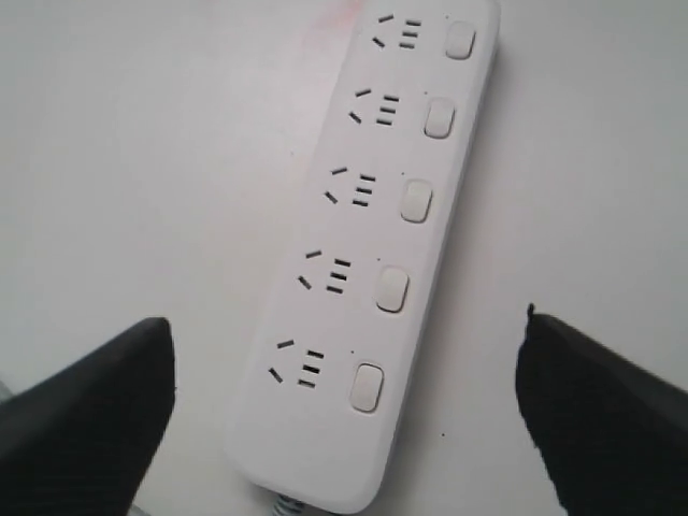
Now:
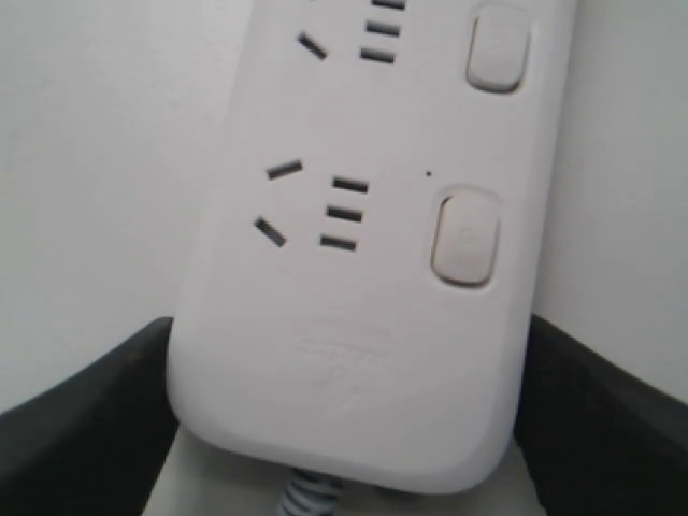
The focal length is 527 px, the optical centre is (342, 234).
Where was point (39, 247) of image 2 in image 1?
[196, 340]
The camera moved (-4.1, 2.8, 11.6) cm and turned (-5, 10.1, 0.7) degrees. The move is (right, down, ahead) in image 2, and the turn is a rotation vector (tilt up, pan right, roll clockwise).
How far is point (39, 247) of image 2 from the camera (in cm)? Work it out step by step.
Match in image 1: (196, 340)
Lens distortion: small
With the camera's turn undone = (196, 340) rotated by (5, -10.1, -0.7) degrees = (94, 301)
Disparity in x = 94 - 39 = 55 px
Pixels from centre = 94 - 342 = -248 px
Depth = (focal length × move right - pixels from centre × move ahead) / disparity = (527 × (-4.1) - (-248) × 11.6) / 55 = (-2160.7 - (-2876.8)) / 55 = 716.1 / 55 = 13.0 cm
